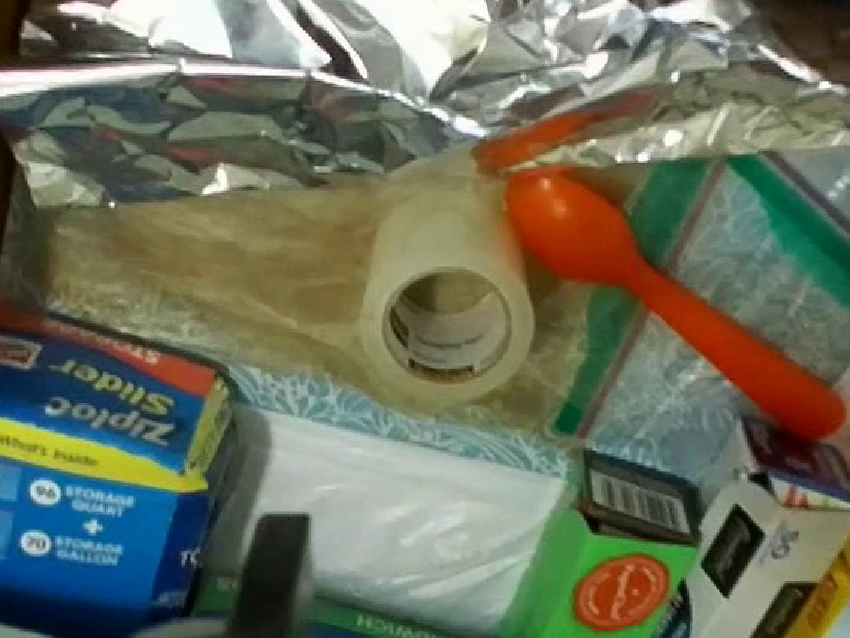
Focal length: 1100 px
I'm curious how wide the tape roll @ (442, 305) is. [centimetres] 5 cm
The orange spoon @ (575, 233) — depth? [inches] 15 in
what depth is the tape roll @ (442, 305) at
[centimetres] 38 cm
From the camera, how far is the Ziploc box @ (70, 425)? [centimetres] 37 cm
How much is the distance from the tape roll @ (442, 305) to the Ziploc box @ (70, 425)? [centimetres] 13 cm
